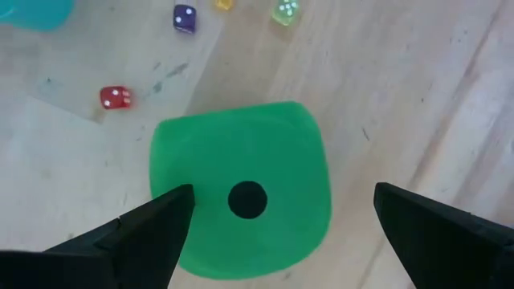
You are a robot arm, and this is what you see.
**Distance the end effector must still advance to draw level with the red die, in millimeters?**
63

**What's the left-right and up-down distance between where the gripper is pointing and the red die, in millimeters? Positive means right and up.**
[-99, 31]

